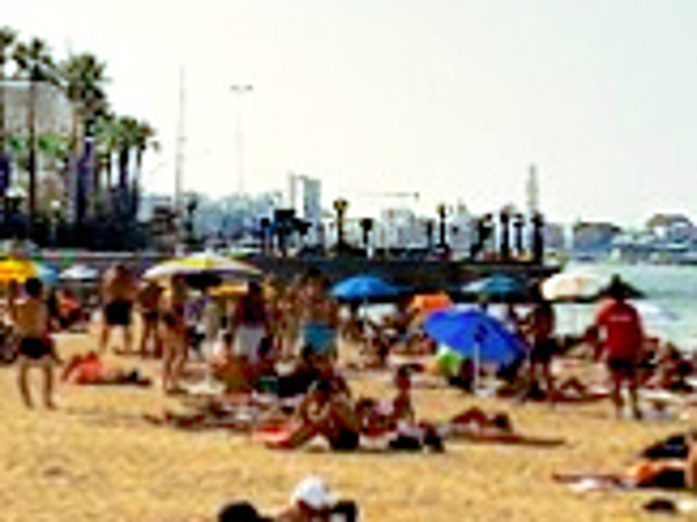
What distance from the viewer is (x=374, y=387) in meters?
32.1

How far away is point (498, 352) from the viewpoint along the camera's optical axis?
2490 centimetres

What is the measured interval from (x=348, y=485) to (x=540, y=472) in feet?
7.88

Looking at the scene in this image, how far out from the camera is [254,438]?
20567 mm

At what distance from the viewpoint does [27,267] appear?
3140 centimetres

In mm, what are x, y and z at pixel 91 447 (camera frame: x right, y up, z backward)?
(-2268, -1648, -19364)

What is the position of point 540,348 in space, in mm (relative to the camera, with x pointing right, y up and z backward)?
(2460, -1138, -28927)

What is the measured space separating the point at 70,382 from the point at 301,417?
742 cm

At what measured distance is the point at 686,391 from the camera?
33375 mm

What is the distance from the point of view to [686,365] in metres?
38.4

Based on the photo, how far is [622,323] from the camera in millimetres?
25708

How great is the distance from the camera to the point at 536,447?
2150 cm

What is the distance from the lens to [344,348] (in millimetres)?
42947

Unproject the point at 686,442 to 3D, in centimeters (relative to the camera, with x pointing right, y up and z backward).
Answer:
(299, -163, -2012)
